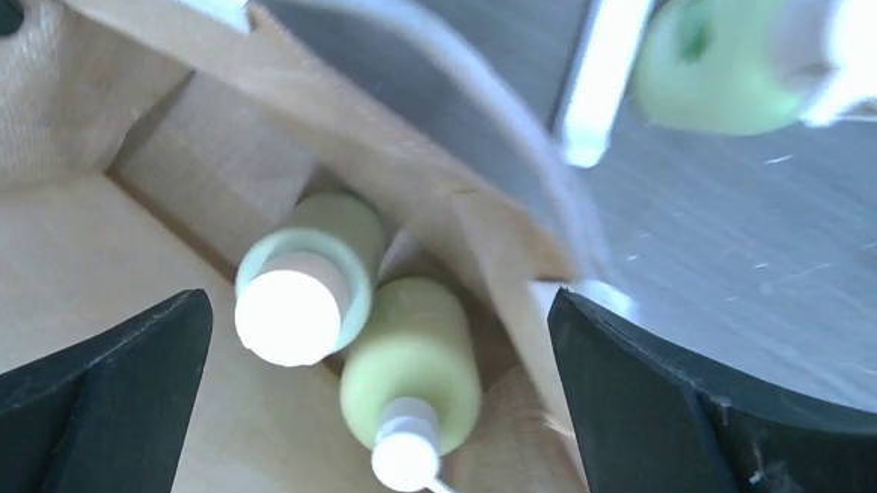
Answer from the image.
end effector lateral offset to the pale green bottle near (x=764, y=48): Right: 16.3 cm.
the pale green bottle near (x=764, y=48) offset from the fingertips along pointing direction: 13.8 cm.
